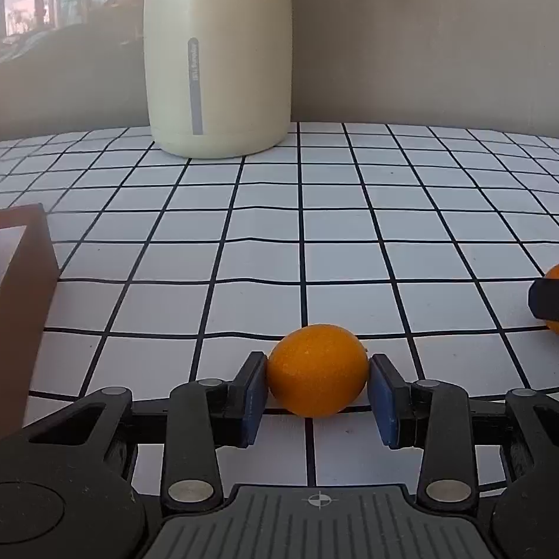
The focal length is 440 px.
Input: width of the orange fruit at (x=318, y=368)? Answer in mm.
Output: About 33 millimeters
